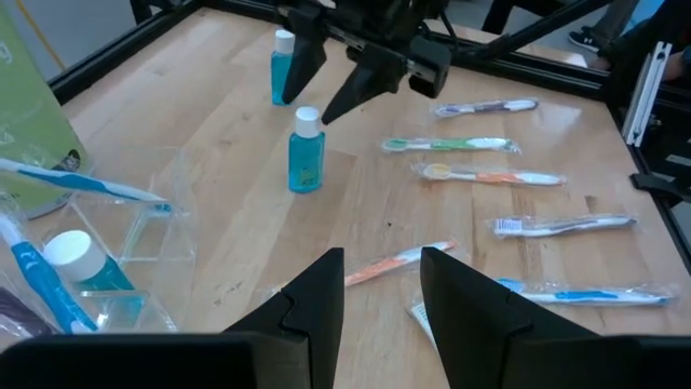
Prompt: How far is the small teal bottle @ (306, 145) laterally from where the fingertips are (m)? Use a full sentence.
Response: Relative to the jaws, the side-to-side position of the small teal bottle @ (306, 145) is 0.050m left.

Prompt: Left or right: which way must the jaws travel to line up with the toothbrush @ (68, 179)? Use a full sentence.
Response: Relative to my fingers, the toothbrush @ (68, 179) is on my left.

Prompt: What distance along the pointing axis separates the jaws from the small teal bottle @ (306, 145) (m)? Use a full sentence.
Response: The axial distance from the jaws to the small teal bottle @ (306, 145) is 0.223m.

